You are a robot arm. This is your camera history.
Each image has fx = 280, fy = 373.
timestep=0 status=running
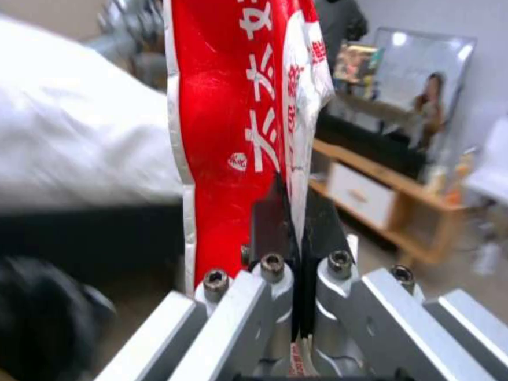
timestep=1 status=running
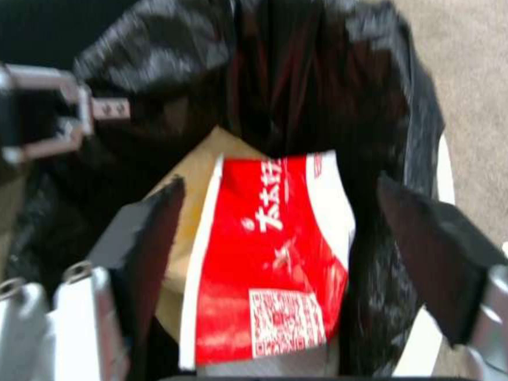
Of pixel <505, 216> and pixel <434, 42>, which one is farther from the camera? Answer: pixel <434, 42>
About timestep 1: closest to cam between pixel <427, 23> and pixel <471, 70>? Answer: pixel <471, 70>
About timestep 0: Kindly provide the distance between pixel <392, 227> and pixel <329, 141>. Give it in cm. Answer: 75
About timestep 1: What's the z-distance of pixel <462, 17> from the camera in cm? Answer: 94
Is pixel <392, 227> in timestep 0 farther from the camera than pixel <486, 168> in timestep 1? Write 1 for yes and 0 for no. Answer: 1
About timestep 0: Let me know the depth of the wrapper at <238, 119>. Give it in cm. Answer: 15
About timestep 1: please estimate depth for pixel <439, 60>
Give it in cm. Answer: 84
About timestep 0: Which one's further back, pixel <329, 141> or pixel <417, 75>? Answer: pixel <417, 75>
